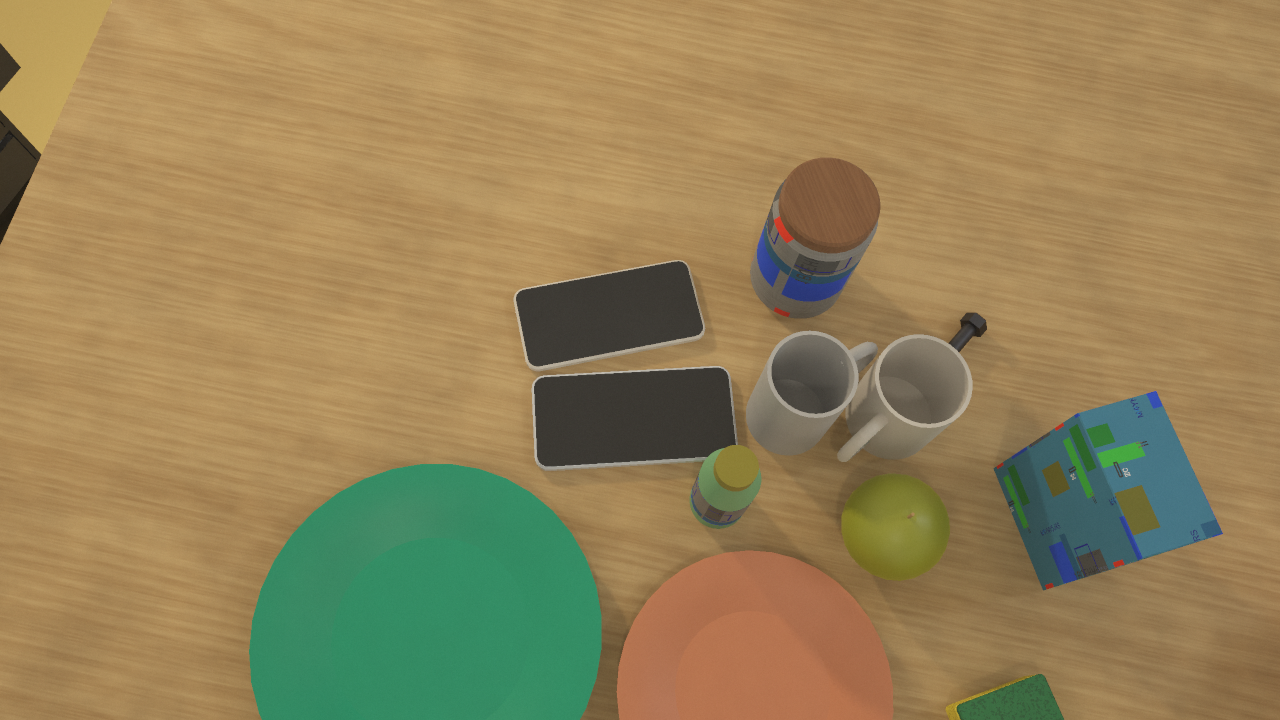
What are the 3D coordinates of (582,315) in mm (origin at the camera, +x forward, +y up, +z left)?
(877, 37, 47)

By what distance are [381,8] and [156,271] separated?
0.312m

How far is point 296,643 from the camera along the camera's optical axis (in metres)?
0.776

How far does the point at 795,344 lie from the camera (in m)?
0.791

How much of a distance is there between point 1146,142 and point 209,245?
0.830 m

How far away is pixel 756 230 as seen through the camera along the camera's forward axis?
0.920 m

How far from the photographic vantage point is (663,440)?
33.25 inches

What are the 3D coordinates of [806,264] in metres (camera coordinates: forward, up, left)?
(0.792, 0.071, -0.124)

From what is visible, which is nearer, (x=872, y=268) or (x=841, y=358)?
(x=841, y=358)

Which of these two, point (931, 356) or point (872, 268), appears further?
point (872, 268)

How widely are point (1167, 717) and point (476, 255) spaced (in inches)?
25.57

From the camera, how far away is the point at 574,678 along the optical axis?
0.772 m

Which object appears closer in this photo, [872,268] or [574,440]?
[574,440]

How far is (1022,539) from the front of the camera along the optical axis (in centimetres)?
83.9

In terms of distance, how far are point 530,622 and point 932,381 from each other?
0.364 metres

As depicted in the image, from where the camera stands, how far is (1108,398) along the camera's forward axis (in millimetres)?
884

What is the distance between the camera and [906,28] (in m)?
0.998

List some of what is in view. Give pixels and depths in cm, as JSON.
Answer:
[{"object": "box", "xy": [1105, 492], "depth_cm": 70.3}, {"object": "mug", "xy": [913, 391], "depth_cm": 87.3}]
